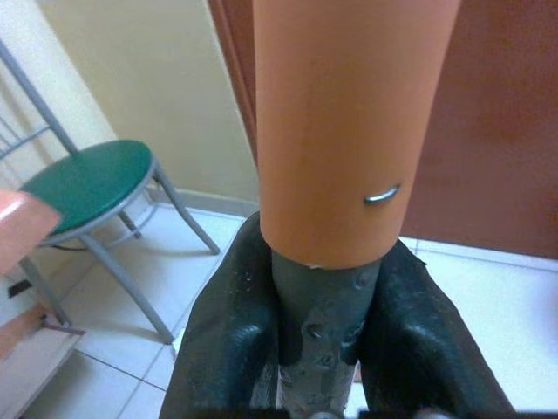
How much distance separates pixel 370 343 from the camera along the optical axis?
0.227 feet

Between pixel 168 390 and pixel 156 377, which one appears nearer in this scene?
pixel 168 390

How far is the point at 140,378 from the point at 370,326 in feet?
3.023

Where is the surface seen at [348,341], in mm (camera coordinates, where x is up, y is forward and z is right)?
(-26, 70, 12)

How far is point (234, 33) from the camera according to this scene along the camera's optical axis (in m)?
0.762

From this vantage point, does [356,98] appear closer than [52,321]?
Yes

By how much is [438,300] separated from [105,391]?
0.972m

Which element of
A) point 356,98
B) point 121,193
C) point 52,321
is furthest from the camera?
point 52,321

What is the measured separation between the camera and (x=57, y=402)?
2.685 ft

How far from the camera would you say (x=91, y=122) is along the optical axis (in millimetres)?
1056

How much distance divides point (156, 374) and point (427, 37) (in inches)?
37.00

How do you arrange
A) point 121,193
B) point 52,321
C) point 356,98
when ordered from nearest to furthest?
point 356,98
point 121,193
point 52,321

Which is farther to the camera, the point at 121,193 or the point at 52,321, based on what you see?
the point at 52,321

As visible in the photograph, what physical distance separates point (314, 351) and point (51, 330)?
1.059m

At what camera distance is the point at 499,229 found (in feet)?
2.804

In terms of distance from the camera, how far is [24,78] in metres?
0.790

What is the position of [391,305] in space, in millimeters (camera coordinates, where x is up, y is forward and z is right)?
(-17, 62, 18)

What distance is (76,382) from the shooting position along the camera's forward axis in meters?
0.840

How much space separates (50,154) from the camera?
0.971 metres

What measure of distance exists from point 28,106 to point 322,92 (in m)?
1.100

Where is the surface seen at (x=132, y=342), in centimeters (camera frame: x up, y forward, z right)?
(-33.7, 88.8, -39.0)

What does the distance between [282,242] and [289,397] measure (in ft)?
0.155

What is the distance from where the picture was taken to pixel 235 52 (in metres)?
0.789
